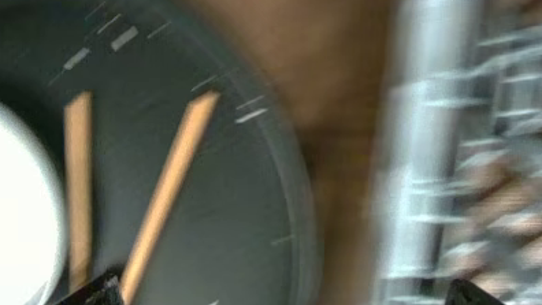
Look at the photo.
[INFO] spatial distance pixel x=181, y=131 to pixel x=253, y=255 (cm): 9.6
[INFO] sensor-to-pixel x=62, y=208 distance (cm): 32.9
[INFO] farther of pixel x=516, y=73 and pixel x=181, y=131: pixel x=181, y=131
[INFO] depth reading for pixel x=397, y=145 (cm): 27.2
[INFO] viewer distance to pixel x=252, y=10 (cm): 28.1
